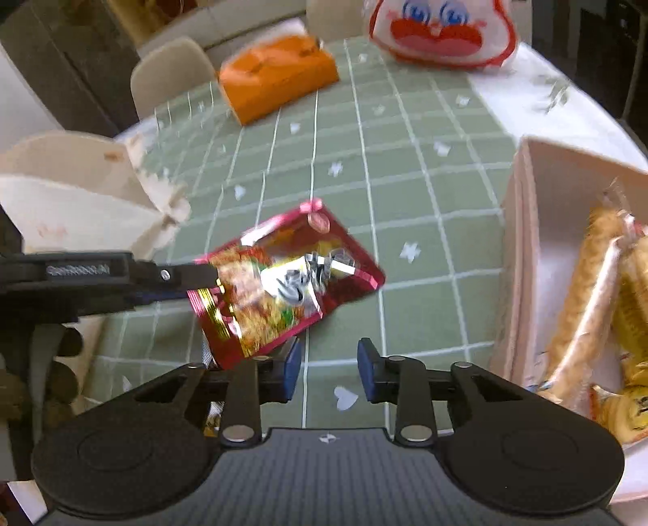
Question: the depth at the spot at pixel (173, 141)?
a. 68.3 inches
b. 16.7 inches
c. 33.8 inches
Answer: b. 16.7 inches

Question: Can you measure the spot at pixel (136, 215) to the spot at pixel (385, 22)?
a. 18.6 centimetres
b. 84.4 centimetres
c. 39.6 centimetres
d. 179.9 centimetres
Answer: c. 39.6 centimetres

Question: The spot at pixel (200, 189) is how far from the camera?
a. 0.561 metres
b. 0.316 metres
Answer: b. 0.316 metres

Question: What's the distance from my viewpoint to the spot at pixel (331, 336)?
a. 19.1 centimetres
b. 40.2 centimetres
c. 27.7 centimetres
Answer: a. 19.1 centimetres

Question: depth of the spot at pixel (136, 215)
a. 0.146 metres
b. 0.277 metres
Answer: b. 0.277 metres

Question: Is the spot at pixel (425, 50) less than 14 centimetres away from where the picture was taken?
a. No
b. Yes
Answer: a. No

